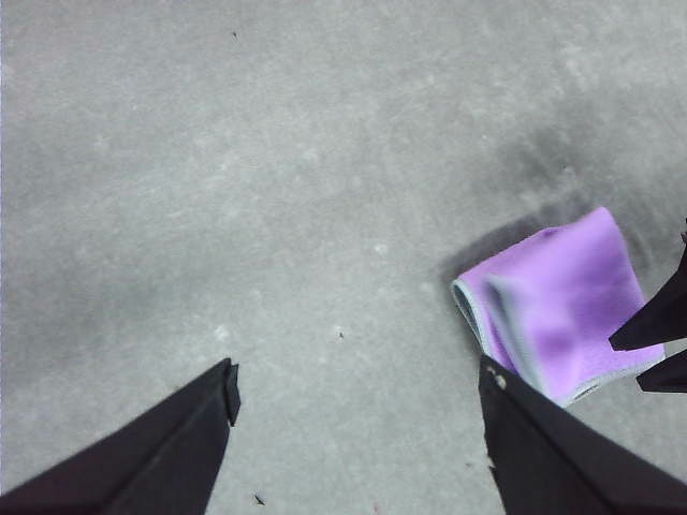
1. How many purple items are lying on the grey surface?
There is one purple item on the surface.
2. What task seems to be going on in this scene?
Folding a cloth
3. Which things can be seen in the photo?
A folded purple cloth, a grey surface, and dark gripper fingers or jaws are in view.
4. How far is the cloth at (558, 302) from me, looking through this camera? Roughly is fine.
around 355mm
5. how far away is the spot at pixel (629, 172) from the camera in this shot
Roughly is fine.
around 417mm
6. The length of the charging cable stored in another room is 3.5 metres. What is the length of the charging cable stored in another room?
The charging cable is 3.5 metres long.
